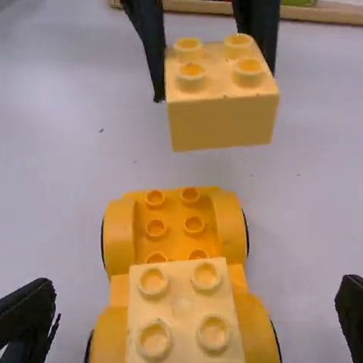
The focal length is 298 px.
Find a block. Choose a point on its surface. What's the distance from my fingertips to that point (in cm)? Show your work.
Where the fingertips would meet: pixel (198, 293), depth ≈ 9.5 cm
Block: pixel (221, 113), depth ≈ 8.5 cm
Ahead = object depth - fingertip depth = 8.5 - 9.5 = -1.0 cm
Right of the fingertips ≈ 0.7 cm
Down from the fingertips ≈ -5.5 cm
Distance = sqrt(ahead^2 + right^2 + down^2) = sqrt((-1.0)^2 + 0.7^2 + (-5.5)^2) = 5.6 cm
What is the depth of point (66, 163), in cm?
18.2
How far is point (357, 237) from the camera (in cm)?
15.0
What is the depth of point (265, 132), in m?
0.092
